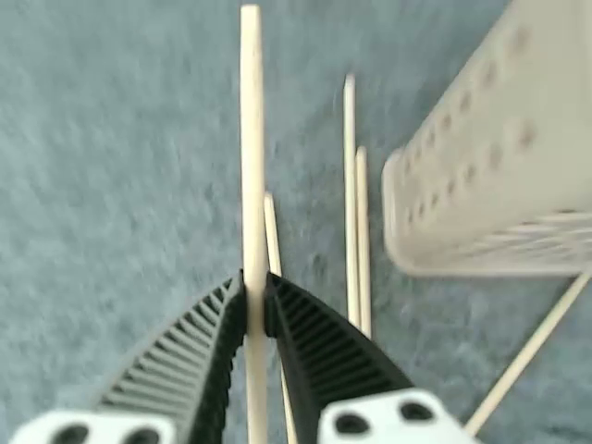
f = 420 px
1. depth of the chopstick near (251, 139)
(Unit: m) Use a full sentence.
In camera coordinates, the chopstick near (251, 139) has a depth of 0.119 metres.
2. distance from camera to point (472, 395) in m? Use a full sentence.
The depth at point (472, 395) is 0.202 metres.
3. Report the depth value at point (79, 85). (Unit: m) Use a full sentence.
The z-distance from the camera to point (79, 85) is 0.197 metres.
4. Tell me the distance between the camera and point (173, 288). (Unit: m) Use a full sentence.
The range from the camera to point (173, 288) is 0.196 metres.
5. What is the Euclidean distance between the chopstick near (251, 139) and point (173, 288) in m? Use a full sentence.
The distance separating the chopstick near (251, 139) and point (173, 288) is roughly 0.104 metres.
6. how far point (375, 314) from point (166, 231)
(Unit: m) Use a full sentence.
The distance separating point (375, 314) and point (166, 231) is roughly 0.106 metres.
